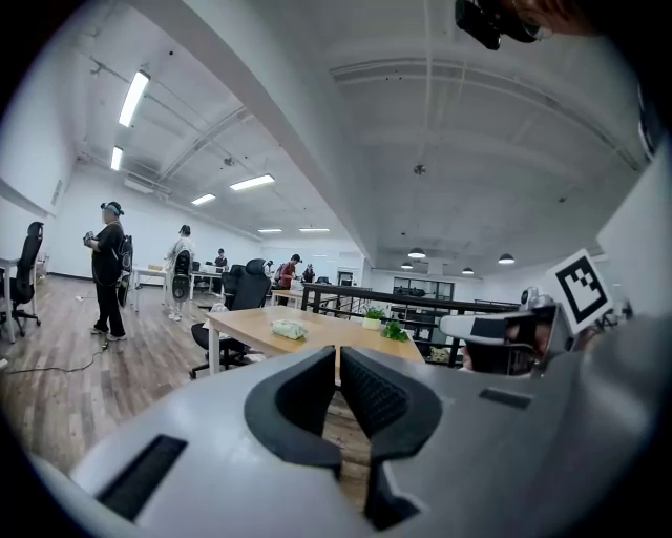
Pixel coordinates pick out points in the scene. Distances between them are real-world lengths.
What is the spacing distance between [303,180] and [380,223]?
3072 mm

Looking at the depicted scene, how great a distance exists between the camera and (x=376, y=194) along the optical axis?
4020 millimetres

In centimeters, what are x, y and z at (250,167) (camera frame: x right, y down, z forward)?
(-215.3, -255.1, 333.4)

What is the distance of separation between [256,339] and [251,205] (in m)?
6.07

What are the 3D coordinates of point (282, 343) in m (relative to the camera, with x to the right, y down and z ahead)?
(-0.241, 0.342, 0.667)

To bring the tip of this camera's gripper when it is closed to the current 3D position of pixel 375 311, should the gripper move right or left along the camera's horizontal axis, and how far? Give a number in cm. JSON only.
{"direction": "right", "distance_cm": 28.4}

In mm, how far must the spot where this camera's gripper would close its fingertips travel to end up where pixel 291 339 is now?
720

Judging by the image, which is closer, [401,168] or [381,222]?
[401,168]

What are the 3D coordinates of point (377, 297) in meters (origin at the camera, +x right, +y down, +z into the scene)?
(0.386, 0.273, 1.425)

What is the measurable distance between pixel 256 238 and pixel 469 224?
860.8 cm

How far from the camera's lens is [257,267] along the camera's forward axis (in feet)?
4.99

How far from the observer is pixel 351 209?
2.58 metres

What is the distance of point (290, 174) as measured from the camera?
3667 mm

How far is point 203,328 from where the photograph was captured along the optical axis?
116.6 cm

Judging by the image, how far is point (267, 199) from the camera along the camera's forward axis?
4.91m

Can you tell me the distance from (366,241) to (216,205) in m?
5.41

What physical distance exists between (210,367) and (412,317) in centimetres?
758.5

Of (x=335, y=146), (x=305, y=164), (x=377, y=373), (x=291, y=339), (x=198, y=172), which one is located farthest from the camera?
(x=198, y=172)

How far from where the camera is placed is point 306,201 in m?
4.96

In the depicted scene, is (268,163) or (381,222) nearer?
(268,163)

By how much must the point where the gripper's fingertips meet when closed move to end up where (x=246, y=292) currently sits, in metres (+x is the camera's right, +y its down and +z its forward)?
(-0.949, 0.202, 1.422)

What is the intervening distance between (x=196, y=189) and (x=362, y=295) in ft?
20.77

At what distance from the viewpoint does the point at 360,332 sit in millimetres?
1009

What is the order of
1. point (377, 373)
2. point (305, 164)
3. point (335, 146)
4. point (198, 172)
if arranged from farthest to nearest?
point (198, 172)
point (335, 146)
point (305, 164)
point (377, 373)

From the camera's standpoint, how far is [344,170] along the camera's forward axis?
212.0cm

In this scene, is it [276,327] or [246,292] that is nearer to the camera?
[276,327]

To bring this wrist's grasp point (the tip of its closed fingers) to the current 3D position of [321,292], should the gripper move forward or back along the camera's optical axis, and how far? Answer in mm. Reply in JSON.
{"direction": "forward", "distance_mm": 1502}
